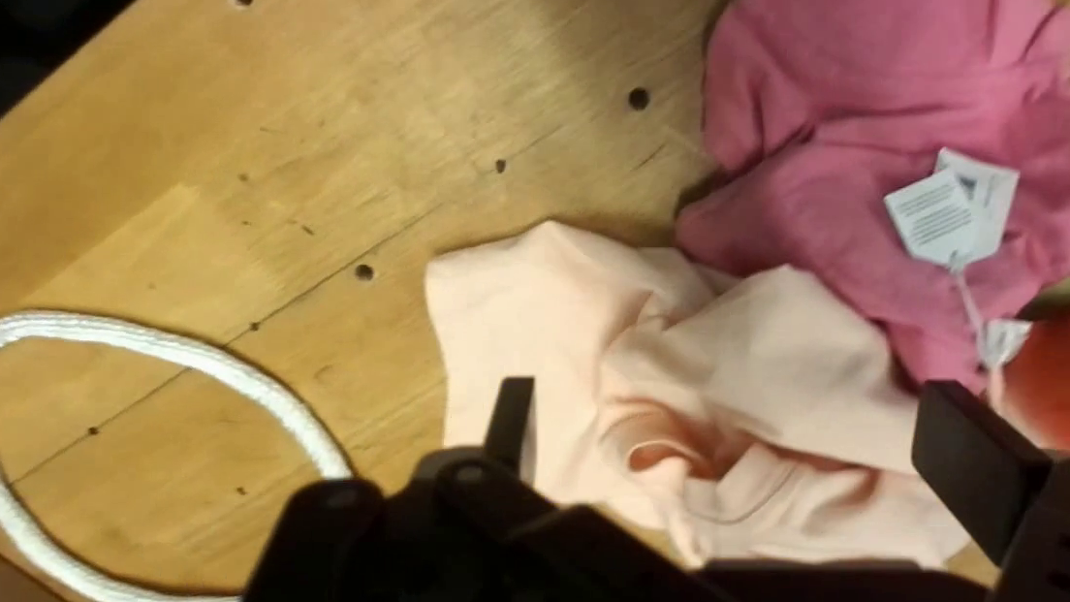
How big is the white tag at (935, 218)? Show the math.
Real size: about 3.5 cm
Edge pixels: (917, 182), (956, 260)
Apparent size = sqrt((956 - 917)^2 + (260 - 182)^2) = 87 px
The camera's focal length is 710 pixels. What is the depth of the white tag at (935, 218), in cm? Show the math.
Depth = focal length * real size / apparent size = 710 * 3.5 / 87 = 28.6 cm
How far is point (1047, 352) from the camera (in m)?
0.29
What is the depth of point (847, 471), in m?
0.27
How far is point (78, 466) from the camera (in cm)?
42.2
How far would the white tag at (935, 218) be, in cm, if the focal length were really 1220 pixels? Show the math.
Depth = focal length * real size / apparent size = 1220 * 3.5 / 87 = 49.1 cm
